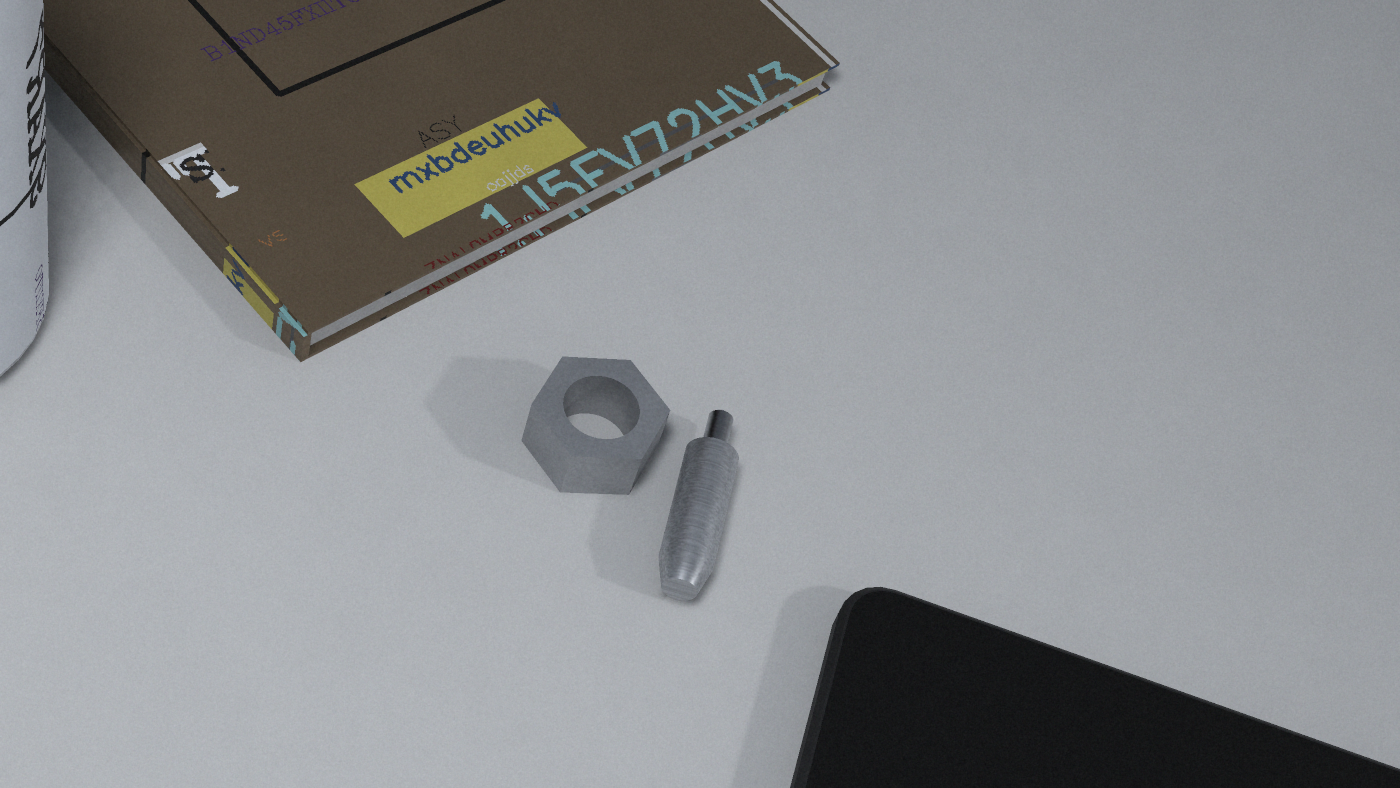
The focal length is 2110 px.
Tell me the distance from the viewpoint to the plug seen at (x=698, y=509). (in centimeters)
43.4 centimeters
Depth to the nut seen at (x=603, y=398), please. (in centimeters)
45.2 centimeters
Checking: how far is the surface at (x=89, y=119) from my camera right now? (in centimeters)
47.3 centimeters
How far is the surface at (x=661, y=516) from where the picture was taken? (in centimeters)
44.5 centimeters
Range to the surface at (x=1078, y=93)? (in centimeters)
55.6 centimeters
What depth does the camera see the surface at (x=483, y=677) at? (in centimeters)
41.2 centimeters
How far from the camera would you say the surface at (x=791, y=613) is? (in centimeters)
43.8 centimeters
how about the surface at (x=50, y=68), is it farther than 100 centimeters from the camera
no
